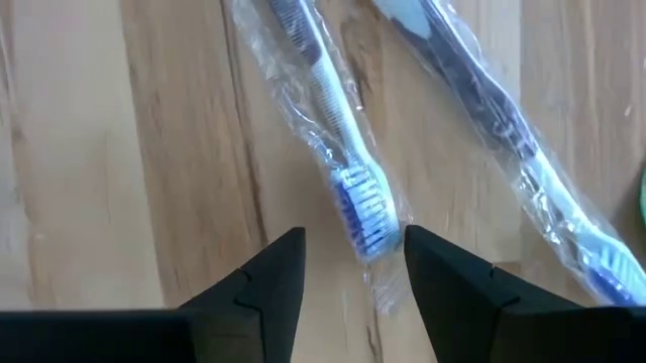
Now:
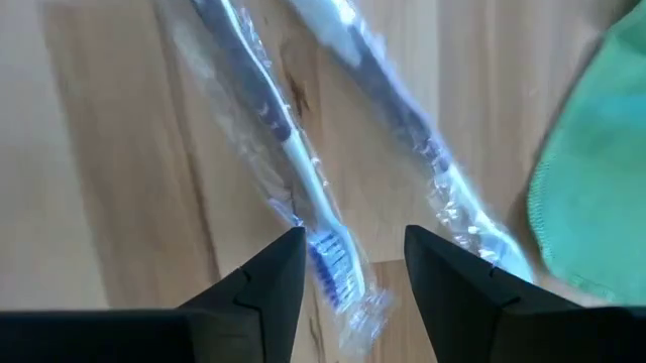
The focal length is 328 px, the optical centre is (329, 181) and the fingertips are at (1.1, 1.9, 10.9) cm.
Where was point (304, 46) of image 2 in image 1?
[366, 25]
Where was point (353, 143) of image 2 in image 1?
[420, 125]
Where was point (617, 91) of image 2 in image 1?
out of view
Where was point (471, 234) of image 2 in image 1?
[566, 232]
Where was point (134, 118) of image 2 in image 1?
[195, 103]
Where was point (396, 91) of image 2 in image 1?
[469, 60]
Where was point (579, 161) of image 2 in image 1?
out of view
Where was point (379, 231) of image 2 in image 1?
[449, 225]
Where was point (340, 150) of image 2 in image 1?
[405, 135]
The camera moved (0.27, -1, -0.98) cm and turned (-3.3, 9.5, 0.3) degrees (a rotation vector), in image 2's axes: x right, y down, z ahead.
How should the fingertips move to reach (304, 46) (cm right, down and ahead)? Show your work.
Match in image 1: (366, 25)
Lens distortion: small
Corrected for the turn = (366, 25) rotated by (3.3, -9.5, -0.3) degrees = (311, 2)
Parallax in y = 2 - 46 = -44 px
Pixels from centre = 2 - 181 = -179 px
Depth = (focal length * move down - pixels from centre * move ahead) / parallax = (328 * (-1) - (-179) * (-0.98)) / (-44) = (-328 - 175.42) / (-44) = -503.42 / (-44) = 11.4 cm
Right of the camera = (x - centre x) * depth / focal length = (304 - 329) * 11.4 / 328 = -0.9 cm
Down from the camera = (y - centre y) * depth / focal length = (46 - 181) * 11.4 / 328 = -4.7 cm
Offset = (right, down, depth) - fingertips = (-0.9, -4.7, 11.4) - (1.1, 1.9, 10.9) = (-2.0, -6.6, 0.5) cm
Between the fingers? no
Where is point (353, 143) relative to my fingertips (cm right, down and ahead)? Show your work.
Match in image 1: (420, 125)
Lens distortion: small
Corrected for the turn = (420, 125) rotated by (3.3, -9.5, -0.3) degrees = (364, 107)
Parallax in y = 107 - 143 = -36 px
Pixels from centre = 107 - 181 = -74 px
Depth = (focal length * move down - pixels from centre * move ahead) / parallax = (328 * (-1) - (-74) * (-0.98)) / (-36) = (-328 - 72.52) / (-36) = -400.52 / (-36) = 11.1 cm
Right of the camera = (x - centre x) * depth / focal length = (353 - 329) * 11.1 / 328 = 0.8 cm
Down from the camera = (y - centre y) * depth / focal length = (143 - 181) * 11.1 / 328 = -1.3 cm
Offset = (right, down, depth) - fingertips = (0.8, -1.3, 11.1) - (1.1, 1.9, 10.9) = (-0.3, -3.2, 0.2) cm
Between the fingers? no
